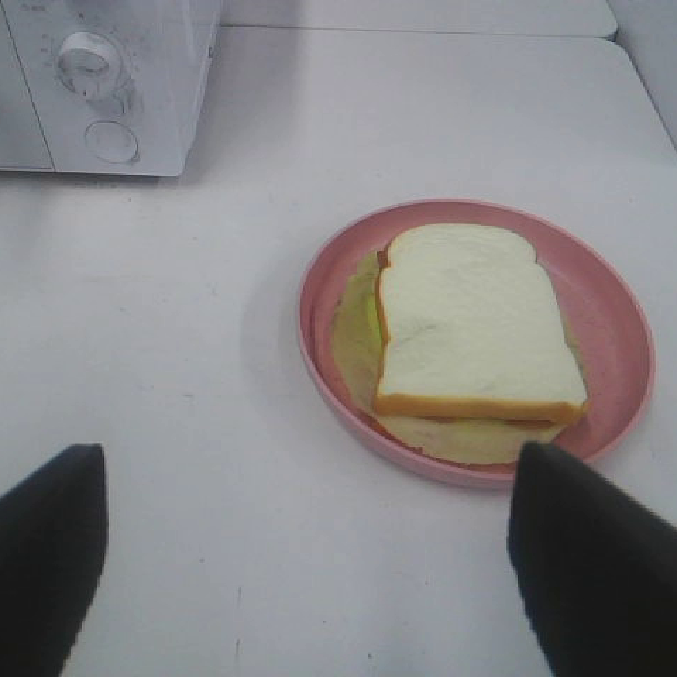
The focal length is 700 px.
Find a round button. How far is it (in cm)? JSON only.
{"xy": [109, 140], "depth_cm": 49.3}
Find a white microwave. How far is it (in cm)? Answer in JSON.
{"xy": [34, 85], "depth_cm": 46.1}
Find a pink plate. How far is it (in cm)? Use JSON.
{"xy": [598, 303], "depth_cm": 45.6}
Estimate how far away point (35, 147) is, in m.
0.501
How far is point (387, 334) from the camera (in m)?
0.391
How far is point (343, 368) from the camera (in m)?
0.415
